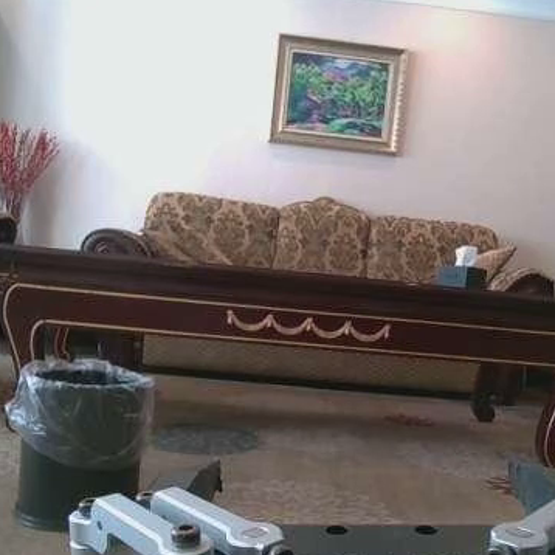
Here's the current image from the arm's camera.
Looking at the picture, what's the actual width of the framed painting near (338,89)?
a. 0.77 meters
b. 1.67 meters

a. 0.77 meters

